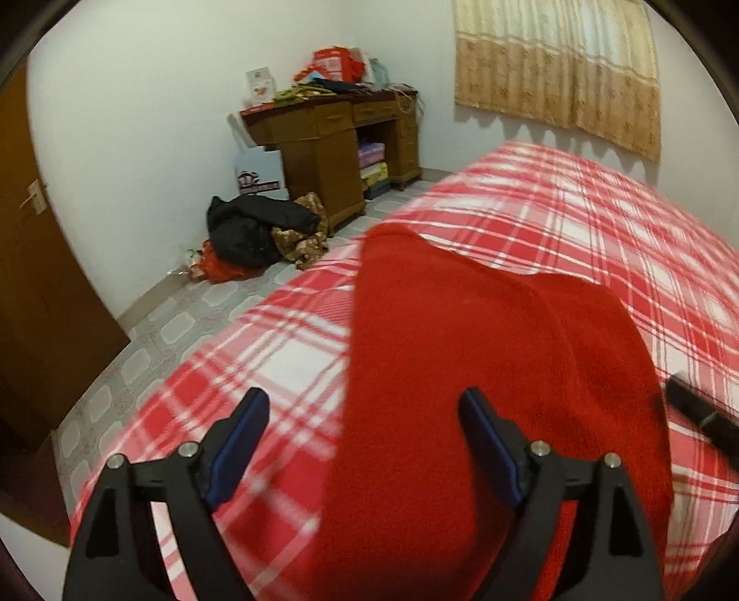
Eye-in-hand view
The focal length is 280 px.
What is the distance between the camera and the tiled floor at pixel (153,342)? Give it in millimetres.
Its depth is about 1064 millimetres.
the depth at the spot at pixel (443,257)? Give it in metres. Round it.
0.21 metres or so.
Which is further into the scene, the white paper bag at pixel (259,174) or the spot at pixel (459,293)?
The white paper bag at pixel (259,174) sits farther back.
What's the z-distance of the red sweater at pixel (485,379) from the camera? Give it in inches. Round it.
About 5 inches from the camera.
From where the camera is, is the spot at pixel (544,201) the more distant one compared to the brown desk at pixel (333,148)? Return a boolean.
false
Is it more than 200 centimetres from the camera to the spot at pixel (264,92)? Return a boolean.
false
